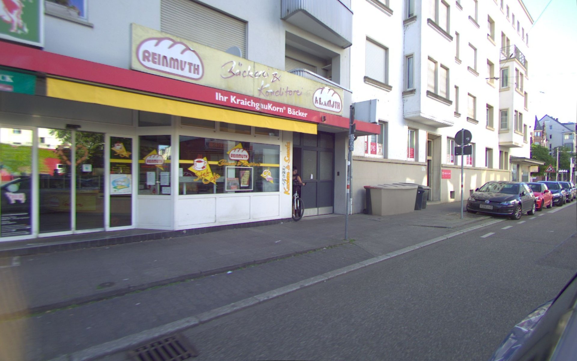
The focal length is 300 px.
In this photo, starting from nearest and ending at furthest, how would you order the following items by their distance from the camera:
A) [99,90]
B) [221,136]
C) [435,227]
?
[99,90] → [221,136] → [435,227]

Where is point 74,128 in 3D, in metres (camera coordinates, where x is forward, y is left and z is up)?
(6.38, 4.50, 0.99)

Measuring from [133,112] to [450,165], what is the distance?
658 inches

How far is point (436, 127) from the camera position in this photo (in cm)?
1613

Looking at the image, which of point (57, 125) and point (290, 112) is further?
point (290, 112)

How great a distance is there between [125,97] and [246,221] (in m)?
4.30

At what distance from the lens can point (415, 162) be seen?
14582 mm

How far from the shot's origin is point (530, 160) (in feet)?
97.9

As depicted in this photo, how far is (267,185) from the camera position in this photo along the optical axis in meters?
8.85

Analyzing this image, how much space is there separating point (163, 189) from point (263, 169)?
9.06ft

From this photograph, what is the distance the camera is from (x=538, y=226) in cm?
927

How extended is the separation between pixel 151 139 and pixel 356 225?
25.0 ft

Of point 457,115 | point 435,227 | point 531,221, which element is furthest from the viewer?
point 457,115

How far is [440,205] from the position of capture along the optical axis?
14.4 metres

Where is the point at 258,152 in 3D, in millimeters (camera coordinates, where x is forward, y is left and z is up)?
(8971, 780, 710)

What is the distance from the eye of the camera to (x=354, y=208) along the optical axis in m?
11.4

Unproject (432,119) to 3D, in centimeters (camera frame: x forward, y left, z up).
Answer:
(1491, -739, 275)

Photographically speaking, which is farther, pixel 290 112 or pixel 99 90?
pixel 290 112

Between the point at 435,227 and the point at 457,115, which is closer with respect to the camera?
the point at 435,227

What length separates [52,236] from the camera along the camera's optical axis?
594cm

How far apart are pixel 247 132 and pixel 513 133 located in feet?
80.5

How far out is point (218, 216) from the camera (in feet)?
25.2

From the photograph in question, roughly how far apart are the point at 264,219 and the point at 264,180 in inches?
42.6
